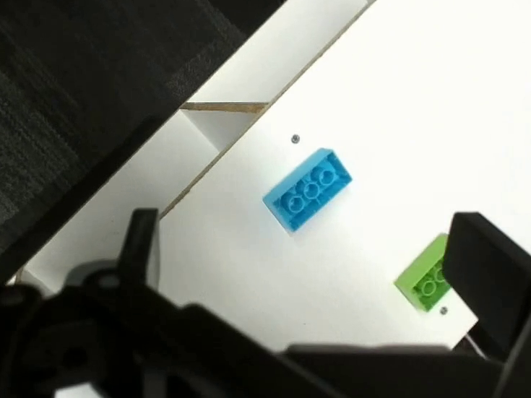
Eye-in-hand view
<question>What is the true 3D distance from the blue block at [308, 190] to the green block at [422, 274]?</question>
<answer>Around 13.5 cm.</answer>
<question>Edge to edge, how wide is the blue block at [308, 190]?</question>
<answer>Around 3.8 cm.</answer>
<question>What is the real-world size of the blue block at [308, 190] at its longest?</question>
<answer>Around 6.9 cm.</answer>
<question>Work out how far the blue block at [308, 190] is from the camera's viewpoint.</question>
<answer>Around 42.1 cm.</answer>
